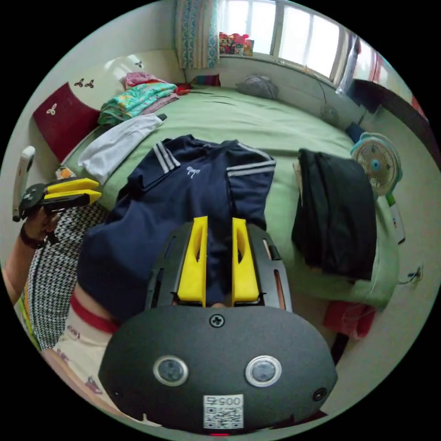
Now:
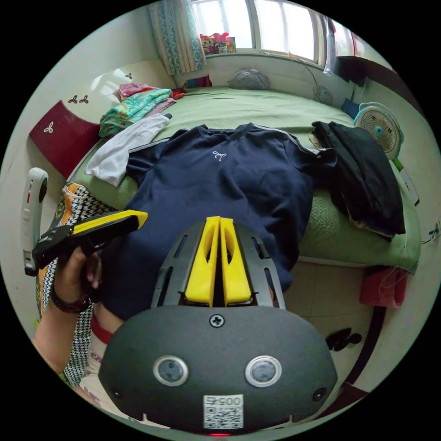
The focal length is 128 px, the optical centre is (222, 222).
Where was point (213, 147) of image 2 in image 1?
[191, 161]
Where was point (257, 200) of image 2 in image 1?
[214, 226]
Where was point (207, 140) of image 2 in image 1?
[187, 153]
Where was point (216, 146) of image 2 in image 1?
[194, 161]
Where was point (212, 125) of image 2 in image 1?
[200, 135]
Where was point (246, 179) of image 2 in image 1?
[209, 203]
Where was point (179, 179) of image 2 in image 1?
[152, 191]
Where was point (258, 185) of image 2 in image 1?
[218, 211]
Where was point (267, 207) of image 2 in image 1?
[221, 234]
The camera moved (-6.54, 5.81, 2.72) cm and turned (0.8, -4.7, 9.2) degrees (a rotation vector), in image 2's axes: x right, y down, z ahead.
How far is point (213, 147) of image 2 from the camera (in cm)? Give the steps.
Same point in image 1: (191, 161)
Lens distortion: too large to triangulate
Estimated depth ≈ 33.6 cm
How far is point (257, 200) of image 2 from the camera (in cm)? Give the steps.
Same point in image 1: (214, 226)
Lens distortion: small
Corrected for the turn = (214, 226) rotated by (-0.8, 4.7, -9.2) degrees = (225, 228)
Shift in x = 225 − 257 = -32 px
Pixels from centre = 225 − 222 = 3 px
Depth = (focal length × move right − pixels from centre × move ahead) ÷ shift = (128 × (-6.54) − 3 × 2.72) ÷ (-32) = (-837.12 − 8.16) ÷ (-32) = -845.28 ÷ (-32) = 26.4 cm
